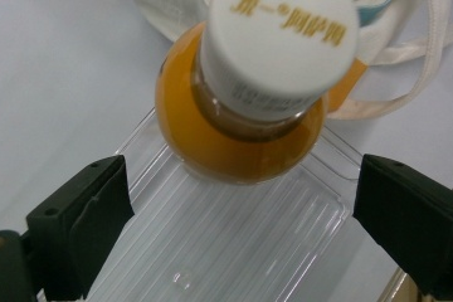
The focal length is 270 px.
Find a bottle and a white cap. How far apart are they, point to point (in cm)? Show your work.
Bottle: at (253, 66), depth: about 4.8 cm
White cap: at (278, 44), depth: about 4.8 cm
Offset in the image plane: about 0.6 cm
Depth offset = 4.8 - 4.8 = 0.0 cm
Total distance = sqrt(offset in the image plane^2 + depth offset^2) = sqrt(0.6^2 + 0.0^2) = 0.6 cm
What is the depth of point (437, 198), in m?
0.066
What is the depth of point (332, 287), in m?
0.213
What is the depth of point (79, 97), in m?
0.212
